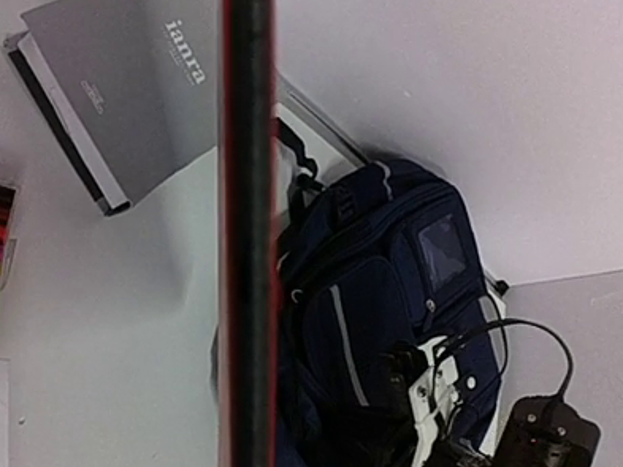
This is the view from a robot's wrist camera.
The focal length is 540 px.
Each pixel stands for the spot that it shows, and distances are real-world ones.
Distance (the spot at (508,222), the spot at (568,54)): 35.1 cm
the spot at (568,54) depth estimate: 49.4 cm
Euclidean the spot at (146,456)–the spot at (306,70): 43.0 cm
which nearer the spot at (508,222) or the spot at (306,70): the spot at (306,70)
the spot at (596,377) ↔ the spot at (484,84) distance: 56.0 cm
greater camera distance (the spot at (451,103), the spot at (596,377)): the spot at (596,377)
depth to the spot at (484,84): 55.7 cm
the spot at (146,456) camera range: 36.4 cm
